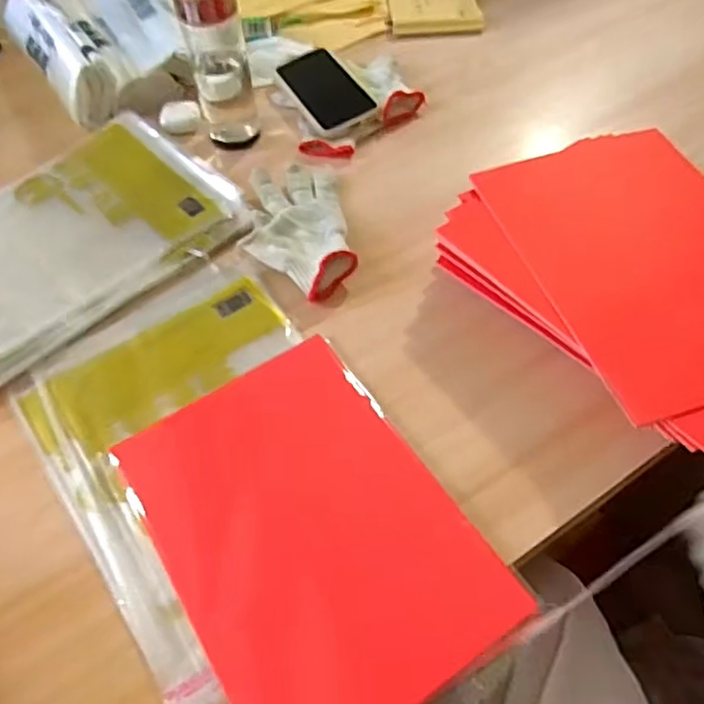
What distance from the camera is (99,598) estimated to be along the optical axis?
0.479 meters

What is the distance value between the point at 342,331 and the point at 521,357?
0.167 m

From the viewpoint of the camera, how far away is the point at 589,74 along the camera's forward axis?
0.854 metres

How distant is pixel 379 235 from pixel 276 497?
30.1cm

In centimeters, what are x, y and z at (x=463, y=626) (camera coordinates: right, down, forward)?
(7.8, 19.3, 45.1)

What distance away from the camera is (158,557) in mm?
484

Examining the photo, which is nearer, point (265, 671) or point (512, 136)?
point (265, 671)

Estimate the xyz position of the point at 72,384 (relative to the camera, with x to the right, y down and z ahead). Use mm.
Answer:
(-254, 30, 578)

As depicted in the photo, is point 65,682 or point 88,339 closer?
point 65,682

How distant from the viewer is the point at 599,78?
2.791 feet

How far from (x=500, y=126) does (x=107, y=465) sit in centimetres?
60.8

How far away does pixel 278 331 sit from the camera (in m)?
0.605

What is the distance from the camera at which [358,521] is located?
19.90 inches

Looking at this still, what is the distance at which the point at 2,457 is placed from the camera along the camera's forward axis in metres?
0.543

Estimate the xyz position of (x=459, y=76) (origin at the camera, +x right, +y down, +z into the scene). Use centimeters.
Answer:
(14.4, -36.9, 84.2)

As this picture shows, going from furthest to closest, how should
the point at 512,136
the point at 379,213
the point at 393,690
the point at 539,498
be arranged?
the point at 512,136 → the point at 379,213 → the point at 539,498 → the point at 393,690

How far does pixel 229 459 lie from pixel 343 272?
215mm

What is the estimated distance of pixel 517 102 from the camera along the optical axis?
82.6 centimetres

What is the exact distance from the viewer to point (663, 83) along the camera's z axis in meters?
0.845

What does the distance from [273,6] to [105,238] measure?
55.4 cm

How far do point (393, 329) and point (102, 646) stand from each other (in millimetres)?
349

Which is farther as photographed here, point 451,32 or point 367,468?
point 451,32

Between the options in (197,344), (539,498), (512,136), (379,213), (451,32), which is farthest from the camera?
(451,32)
